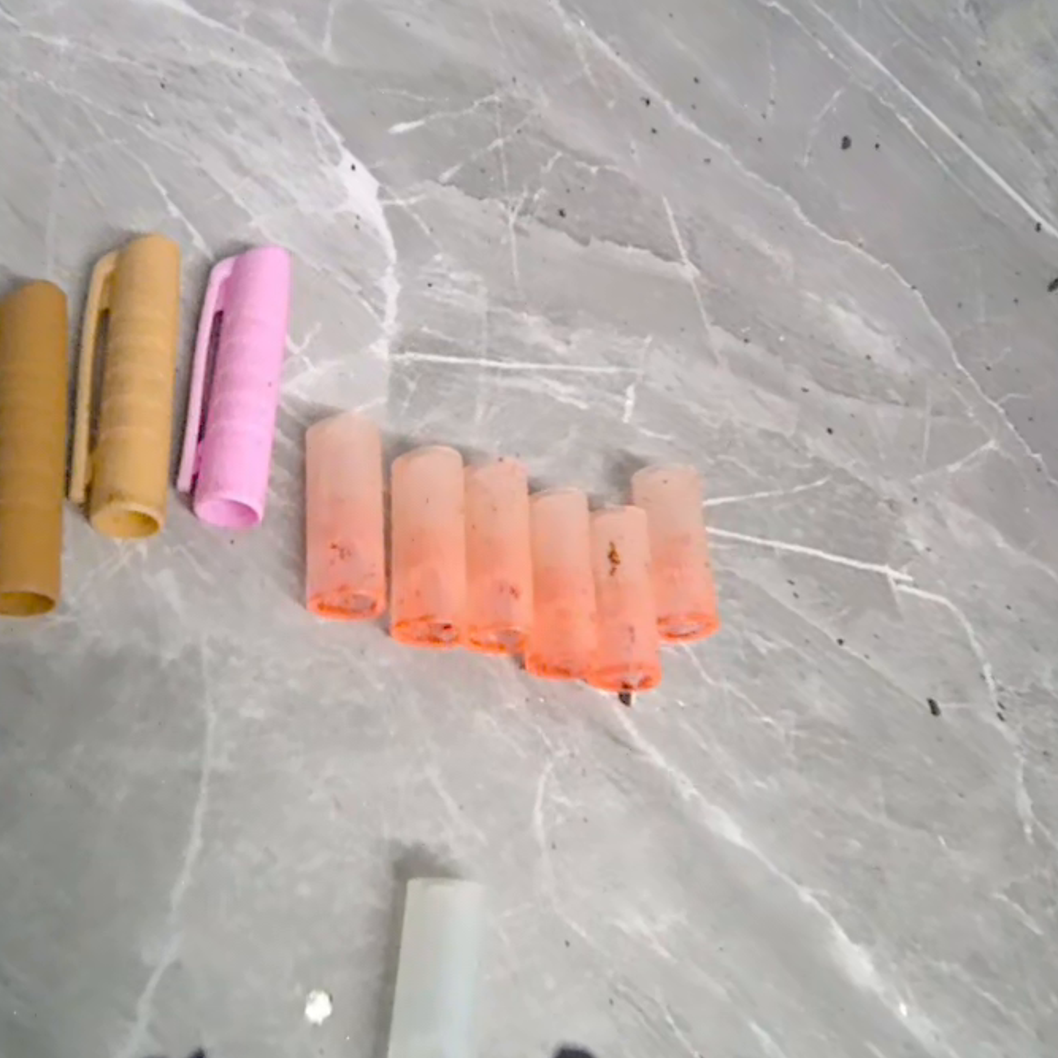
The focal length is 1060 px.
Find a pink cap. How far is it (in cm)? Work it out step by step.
Position in the image: (227, 441)
Opposite edges: (218, 526), (250, 249)
Span in pixels = √((250 - 218)² + (526 - 249)²) = 279 px
Physical span ≈ 5.6 cm
Depth = focal length × physical span / span in pixels = 1060 × 5.6 / 279 = 21.3 cm
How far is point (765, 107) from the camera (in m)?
0.345
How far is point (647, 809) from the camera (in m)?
0.222
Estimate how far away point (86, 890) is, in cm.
17.1
